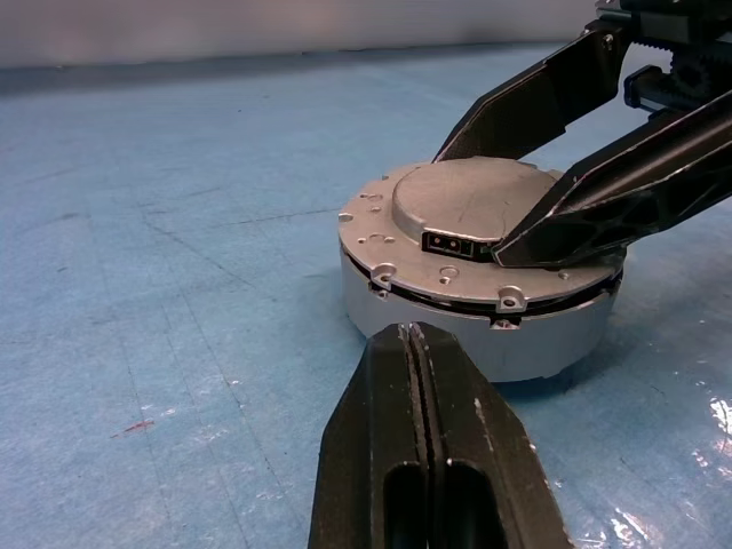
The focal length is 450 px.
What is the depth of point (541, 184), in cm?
14.6
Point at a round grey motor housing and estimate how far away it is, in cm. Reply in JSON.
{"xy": [524, 323], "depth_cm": 11.7}
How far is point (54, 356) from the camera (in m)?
0.144
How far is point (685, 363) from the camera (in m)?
0.153
